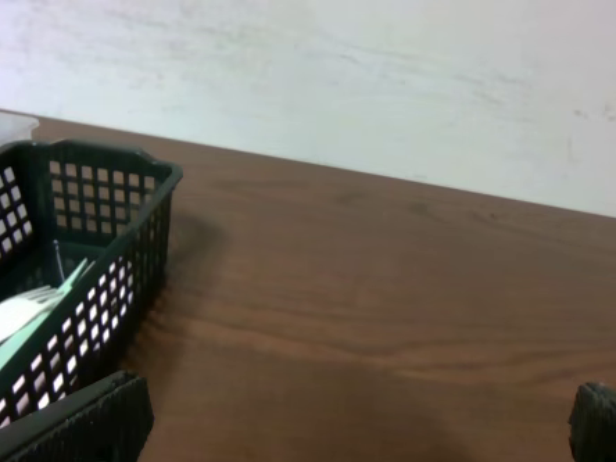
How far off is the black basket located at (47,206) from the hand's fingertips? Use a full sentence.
The distance separating the black basket from the fingertips is 361mm.
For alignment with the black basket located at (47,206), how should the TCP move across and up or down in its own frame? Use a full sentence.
The in-plane displacement from the gripper axis to the black basket located at (47,206) amounts to 246mm to the left and 45mm down.
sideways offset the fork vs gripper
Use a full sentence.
Measured sideways from the fingers, the position of the fork is 221mm to the left.
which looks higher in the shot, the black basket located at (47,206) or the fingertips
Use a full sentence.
In the shot, the black basket located at (47,206) appears higher than the fingertips.
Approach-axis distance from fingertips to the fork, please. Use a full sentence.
The forward distance from the fingertips along the approach axis to the fork is 167mm.
